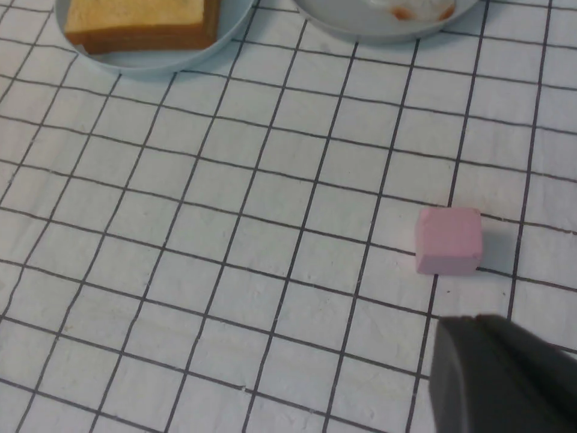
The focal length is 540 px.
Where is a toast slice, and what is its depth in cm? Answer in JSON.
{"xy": [110, 24], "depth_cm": 45.2}
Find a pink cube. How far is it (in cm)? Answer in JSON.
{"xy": [449, 229], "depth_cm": 34.7}
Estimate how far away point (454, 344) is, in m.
0.10
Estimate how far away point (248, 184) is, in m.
0.42
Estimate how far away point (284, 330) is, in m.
0.37
